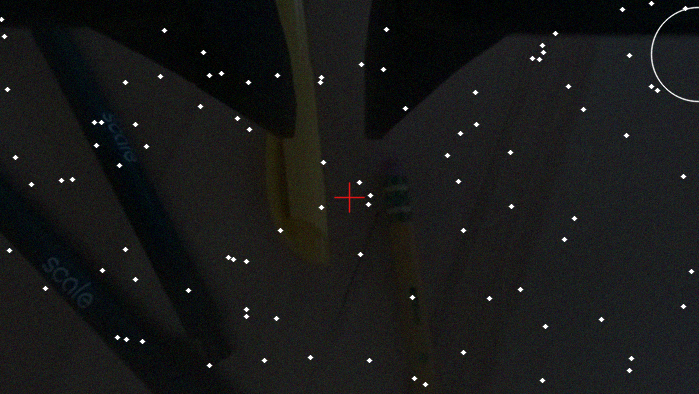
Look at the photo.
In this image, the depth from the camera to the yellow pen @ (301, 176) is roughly 4.5 inches.
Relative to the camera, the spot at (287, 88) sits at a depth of 3.7 inches.
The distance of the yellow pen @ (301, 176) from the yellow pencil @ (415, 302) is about 1.9 inches.
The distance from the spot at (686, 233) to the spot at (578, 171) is 1.5 inches.
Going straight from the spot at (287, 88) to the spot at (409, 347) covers 3.1 inches.
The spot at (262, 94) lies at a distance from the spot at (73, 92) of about 3.2 inches.
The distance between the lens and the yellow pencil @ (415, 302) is 4.7 inches.
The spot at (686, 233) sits 4.9 inches from the camera.
